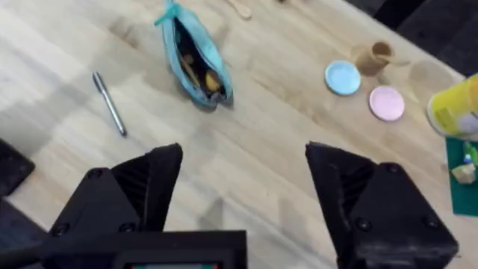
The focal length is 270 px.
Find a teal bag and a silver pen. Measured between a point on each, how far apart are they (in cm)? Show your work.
Teal bag: at (198, 67), depth: about 54.8 cm
Silver pen: at (97, 78), depth: about 54.3 cm
Difference across the image: about 20.1 cm
Depth difference = 54.8 - 54.3 = 0.5 cm
Distance = sqrt(difference across the image^2 + depth difference^2) = sqrt(20.1^2 + 0.5^2) = 20.1 cm
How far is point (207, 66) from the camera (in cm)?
54.6
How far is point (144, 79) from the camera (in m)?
0.56
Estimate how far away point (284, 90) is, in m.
0.59
